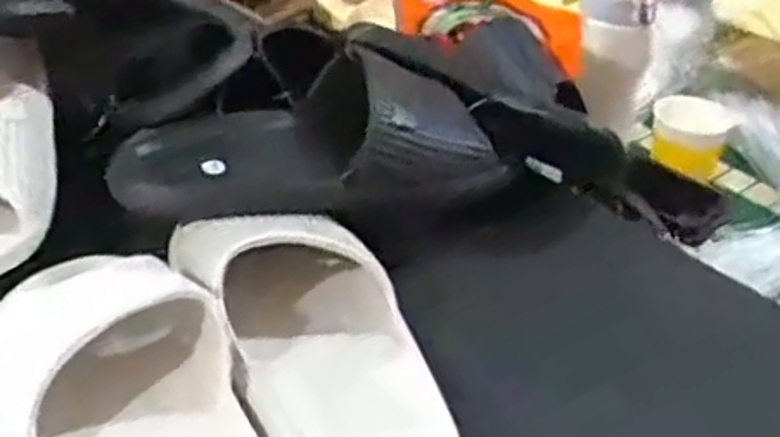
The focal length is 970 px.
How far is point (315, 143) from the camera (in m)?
0.59
